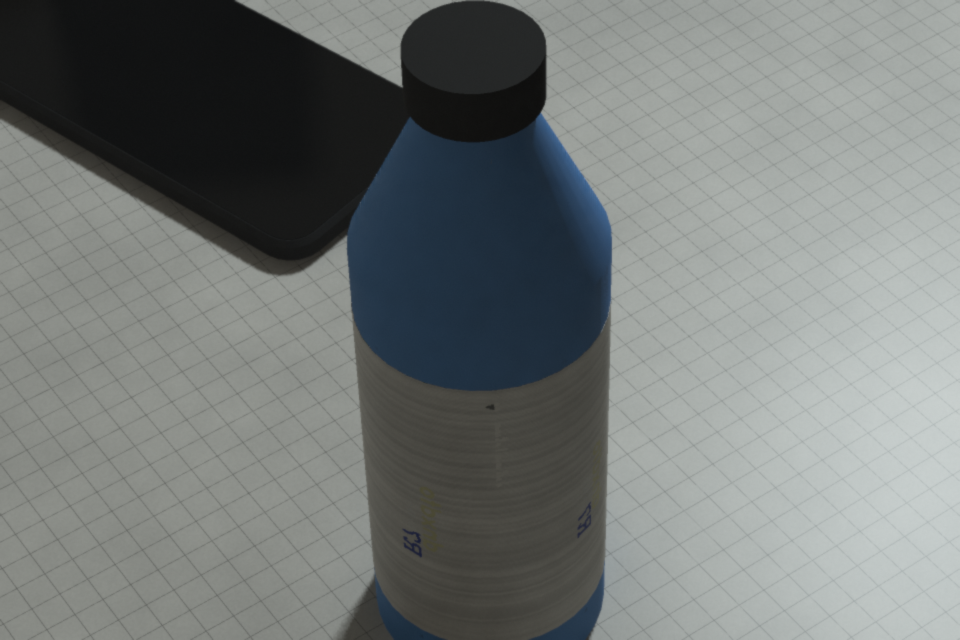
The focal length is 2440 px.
How far into the scene is the bottle at <482, 346>, counting from the camera (m)? No need to be exact. Leave out the unit. -> 0.52
the spot at pixel <191, 38> further from lens than the spot at pixel <613, 477>
(Y/N) -> Y.
Of the two, the spot at pixel <383, 200> and the spot at pixel <805, 463>, which one is farther back? -> spot at pixel <805, 463>
